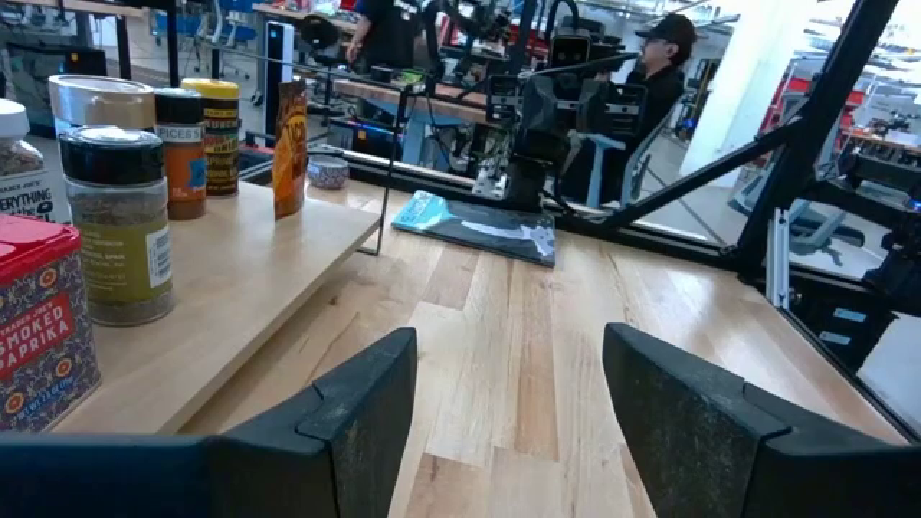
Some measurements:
Operator: sideways and vertical correction to aim the gripper at the jar at [180, 112]? A rough figure will do.
Robot: 24 cm left, 4 cm up
Operator: Looking at this frame, how far are the fingertips from the packet? A rough figure will do.
Robot: around 40 cm
Operator: In the direction the gripper is pointing, how far off is the jar at [180, 112]? A rough figure will do.
Robot: around 30 cm
